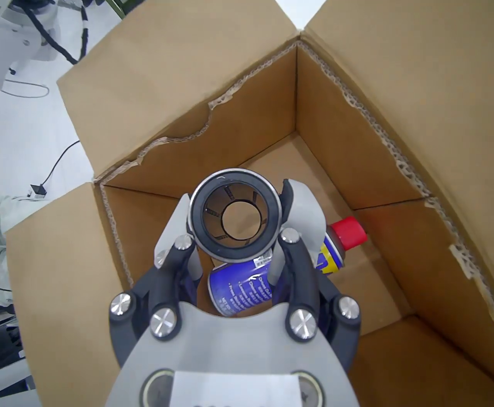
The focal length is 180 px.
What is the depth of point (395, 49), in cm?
9.8
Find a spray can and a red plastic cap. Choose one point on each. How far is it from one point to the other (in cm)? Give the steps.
Spray can: pixel (237, 287), depth: about 20.2 cm
Red plastic cap: pixel (352, 235), depth: about 19.8 cm
Offset in the image plane: about 14.1 cm
Depth offset = 20.2 - 19.8 = 0.4 cm
Distance = sqrt(offset in the image plane^2 + depth offset^2) = sqrt(14.1^2 + 0.4^2) = 14.1 cm
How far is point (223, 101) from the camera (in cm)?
16.0
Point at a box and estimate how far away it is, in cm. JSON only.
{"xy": [371, 106], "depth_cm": 11.2}
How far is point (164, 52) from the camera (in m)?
0.156
